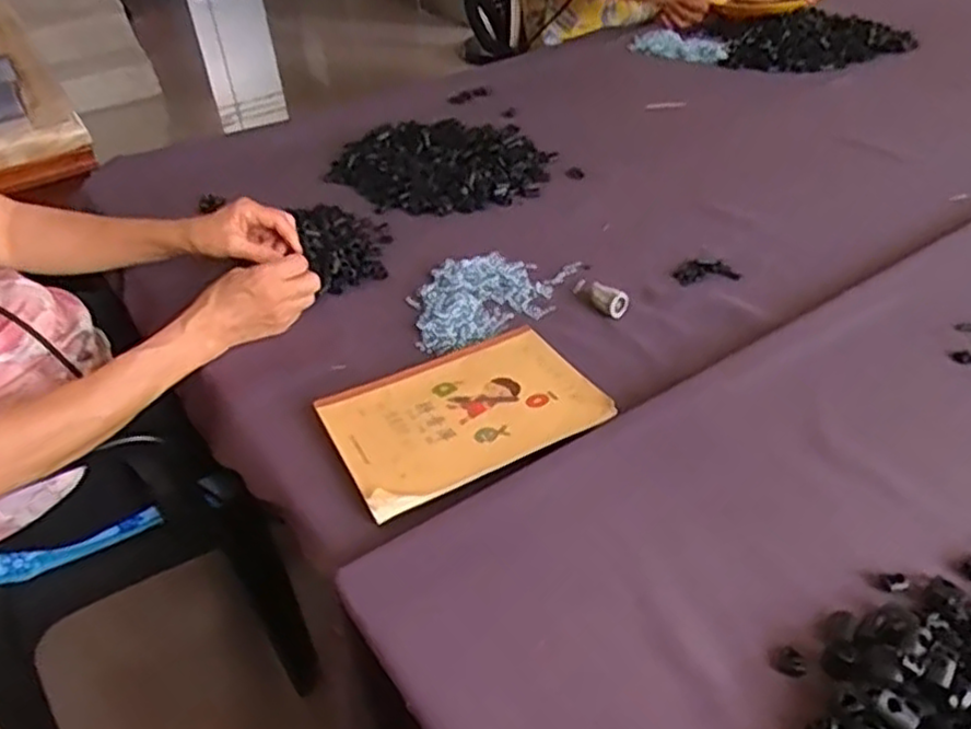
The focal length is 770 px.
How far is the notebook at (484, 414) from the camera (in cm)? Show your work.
Opposite edges: (344, 466), (569, 363)
Actual span ~ 20.4 cm
Span in the image = sqrt((569 - 344)**2 + (466 - 363)**2) = 247 px
Depth = focal length * actual span / span in the image = 770 * 20.4 / 247 = 63.6 cm
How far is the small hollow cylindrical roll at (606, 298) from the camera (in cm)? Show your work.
Opposite edges: (587, 291), (628, 309)
Actual span ~ 4.4 cm
Span in the image = sqrt((628 - 587)**2 + (309 - 291)**2) = 45 px
Depth = focal length * actual span / span in the image = 770 * 4.4 / 45 = 75.3 cm
